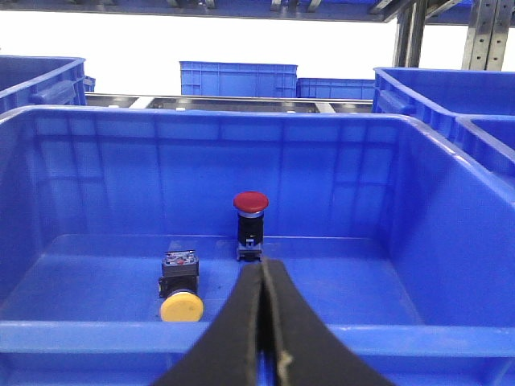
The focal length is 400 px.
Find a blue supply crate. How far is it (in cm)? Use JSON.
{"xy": [203, 78], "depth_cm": 148.6}
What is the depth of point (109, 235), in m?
0.489
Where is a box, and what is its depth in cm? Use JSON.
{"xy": [58, 76], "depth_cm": 61.3}
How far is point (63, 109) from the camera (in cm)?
42.4
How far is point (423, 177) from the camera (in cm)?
38.8
